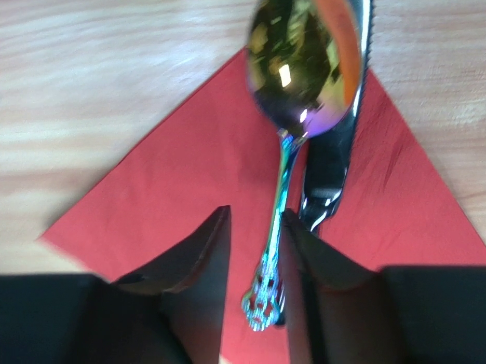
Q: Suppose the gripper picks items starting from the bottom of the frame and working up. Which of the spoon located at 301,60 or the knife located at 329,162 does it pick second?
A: The spoon
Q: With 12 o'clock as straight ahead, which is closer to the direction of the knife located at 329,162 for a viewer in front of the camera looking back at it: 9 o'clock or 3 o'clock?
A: 9 o'clock
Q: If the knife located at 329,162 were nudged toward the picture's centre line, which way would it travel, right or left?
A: Left
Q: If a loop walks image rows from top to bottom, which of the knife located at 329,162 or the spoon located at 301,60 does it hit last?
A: The knife
